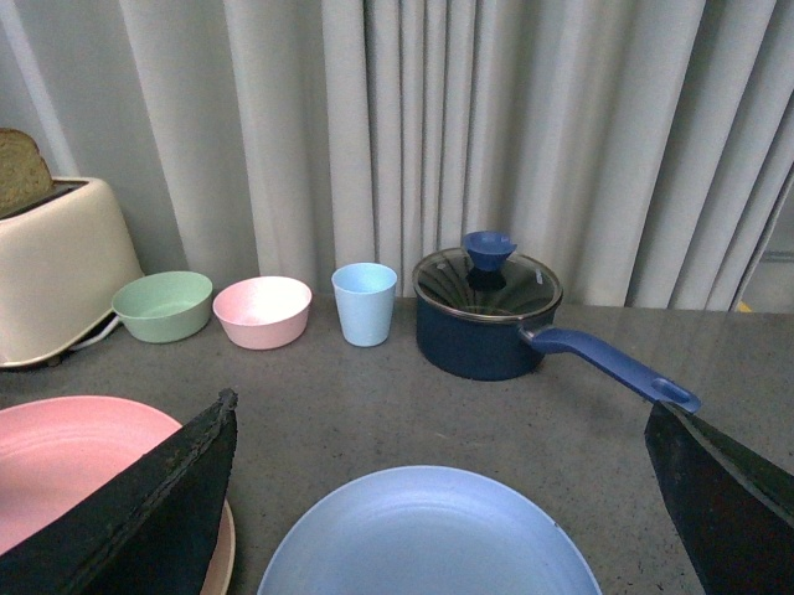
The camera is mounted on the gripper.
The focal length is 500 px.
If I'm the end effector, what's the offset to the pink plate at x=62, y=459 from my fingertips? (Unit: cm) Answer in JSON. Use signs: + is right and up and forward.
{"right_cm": -28.8, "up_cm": -24.7, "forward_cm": 21.1}
